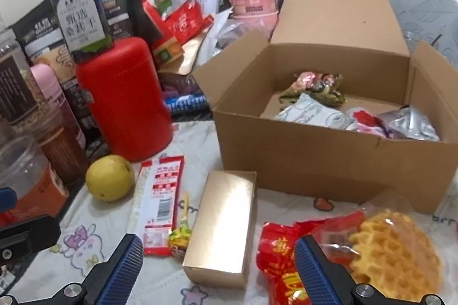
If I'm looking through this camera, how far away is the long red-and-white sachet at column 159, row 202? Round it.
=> 26 cm.
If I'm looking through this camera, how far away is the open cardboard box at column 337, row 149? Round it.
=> 19 cm.
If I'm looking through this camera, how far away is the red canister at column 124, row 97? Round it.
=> 28 cm.
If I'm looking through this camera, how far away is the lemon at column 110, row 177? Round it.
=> 26 cm.
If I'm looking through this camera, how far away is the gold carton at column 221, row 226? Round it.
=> 19 cm.
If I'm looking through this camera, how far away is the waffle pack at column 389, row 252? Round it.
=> 13 cm.
